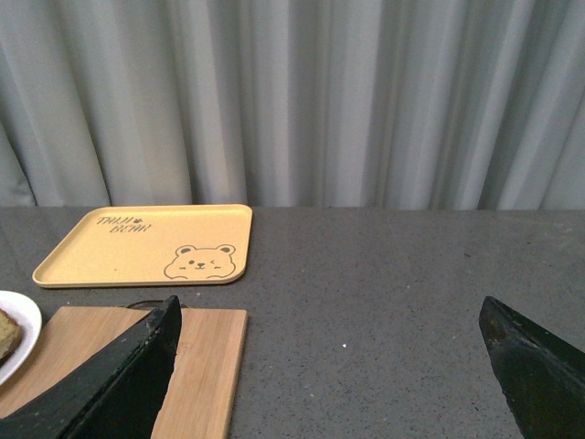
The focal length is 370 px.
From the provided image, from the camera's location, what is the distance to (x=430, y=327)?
0.448 m

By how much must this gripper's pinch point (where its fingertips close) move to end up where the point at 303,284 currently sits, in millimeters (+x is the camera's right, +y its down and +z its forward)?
(8, 64, 420)

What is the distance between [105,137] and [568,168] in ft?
2.860

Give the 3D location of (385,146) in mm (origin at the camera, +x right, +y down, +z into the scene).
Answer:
(179, -150, 707)

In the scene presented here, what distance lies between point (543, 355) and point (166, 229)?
64.6cm

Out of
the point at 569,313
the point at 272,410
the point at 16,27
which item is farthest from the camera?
the point at 16,27

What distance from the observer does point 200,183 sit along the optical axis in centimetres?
73.3

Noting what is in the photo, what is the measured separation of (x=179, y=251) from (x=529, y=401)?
1.848 feet

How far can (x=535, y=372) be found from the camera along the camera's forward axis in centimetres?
7.9

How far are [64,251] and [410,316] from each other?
0.548 m

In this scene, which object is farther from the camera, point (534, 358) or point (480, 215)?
point (480, 215)

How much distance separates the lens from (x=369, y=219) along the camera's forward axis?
27.30 inches

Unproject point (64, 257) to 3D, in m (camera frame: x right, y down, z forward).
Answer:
(-0.369, 0.054, 0.583)

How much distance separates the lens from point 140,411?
78 mm

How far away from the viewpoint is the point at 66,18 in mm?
577

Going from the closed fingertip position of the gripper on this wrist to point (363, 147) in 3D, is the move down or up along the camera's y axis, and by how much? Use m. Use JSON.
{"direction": "up", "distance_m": 0.165}

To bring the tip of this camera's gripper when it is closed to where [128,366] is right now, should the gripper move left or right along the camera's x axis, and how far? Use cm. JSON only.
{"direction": "left", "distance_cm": 4.1}

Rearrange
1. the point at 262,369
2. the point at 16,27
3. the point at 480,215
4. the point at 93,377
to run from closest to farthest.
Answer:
the point at 93,377 → the point at 262,369 → the point at 16,27 → the point at 480,215

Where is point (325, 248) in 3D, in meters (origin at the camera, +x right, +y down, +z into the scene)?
(0.054, 0.040, 0.604)

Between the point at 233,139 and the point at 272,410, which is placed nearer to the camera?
the point at 272,410

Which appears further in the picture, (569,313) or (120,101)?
(120,101)

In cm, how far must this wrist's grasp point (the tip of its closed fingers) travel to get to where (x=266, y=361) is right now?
33.4

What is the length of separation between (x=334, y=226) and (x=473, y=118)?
318mm

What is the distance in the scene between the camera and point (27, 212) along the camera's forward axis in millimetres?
721

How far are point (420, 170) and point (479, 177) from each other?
11.0 centimetres

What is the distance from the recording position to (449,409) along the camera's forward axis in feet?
1.162

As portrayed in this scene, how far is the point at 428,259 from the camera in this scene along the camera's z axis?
1.883ft
